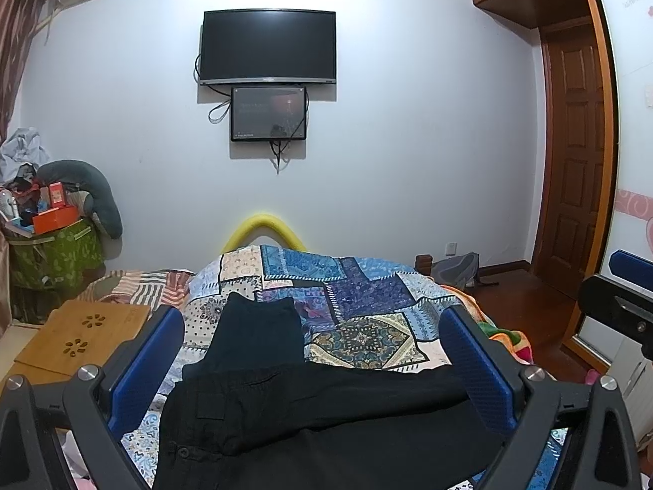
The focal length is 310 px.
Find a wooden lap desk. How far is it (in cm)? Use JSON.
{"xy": [81, 338], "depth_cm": 60.9}
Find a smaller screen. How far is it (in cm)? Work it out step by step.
Position in the image: (268, 114)
Opposite edges: (231, 113), (305, 113)
Size in the image = 305 - 231 = 74 px
Actual size ≈ 38.7 cm
Depth = focal length × actual size / size in the image = 310 × 38.7 / 74 = 162.1 cm
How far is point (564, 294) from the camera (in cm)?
168.3
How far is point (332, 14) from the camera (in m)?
1.442
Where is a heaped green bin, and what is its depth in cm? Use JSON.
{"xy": [56, 253], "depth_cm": 111.5}
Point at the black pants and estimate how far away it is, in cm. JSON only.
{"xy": [310, 428], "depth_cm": 34.6}
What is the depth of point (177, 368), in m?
0.557
